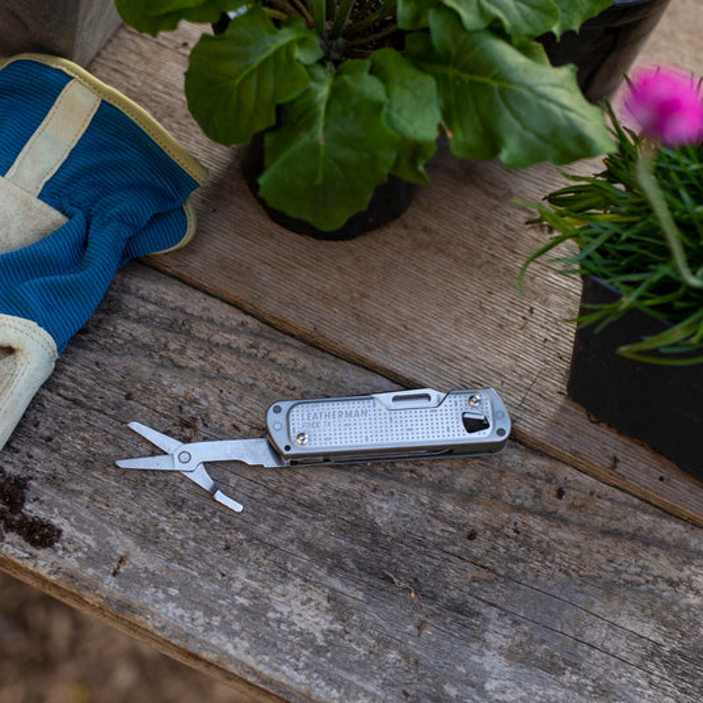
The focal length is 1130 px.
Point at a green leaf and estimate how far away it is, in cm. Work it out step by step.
Pixel: (506, 97)
Opposite edges: (409, 37), (601, 152)
Size in pixels = √((601 − 409)² + (152 − 37)²) = 224 px
Actual size ≈ 7.7 cm
Distance = focal length × actual size / size in pixels = 1130 × 7.7 / 224 = 38.8 cm
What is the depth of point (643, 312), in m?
0.389
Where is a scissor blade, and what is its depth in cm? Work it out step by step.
Pixel: (150, 463)
Opposite edges: (116, 462), (181, 470)
Size in pixels = √((181 − 116)² + (470 − 462)²) = 65 px
Actual size ≈ 2.5 cm
Distance = focal length × actual size / size in pixels = 1130 × 2.5 / 65 = 43.5 cm
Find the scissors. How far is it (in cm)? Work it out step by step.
Pixel: (345, 436)
Opposite edges: (117, 463), (506, 412)
Size in pixels = √((506 − 117)² + (463 − 412)²) = 392 px
Actual size ≈ 15.3 cm
Distance = focal length × actual size / size in pixels = 1130 × 15.3 / 392 = 44.1 cm
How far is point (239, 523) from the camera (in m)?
0.433
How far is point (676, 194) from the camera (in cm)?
39.0
